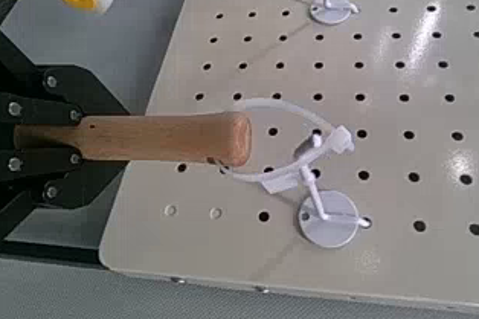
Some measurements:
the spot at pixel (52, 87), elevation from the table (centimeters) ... 12.0
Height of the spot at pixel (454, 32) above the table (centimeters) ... 0.0
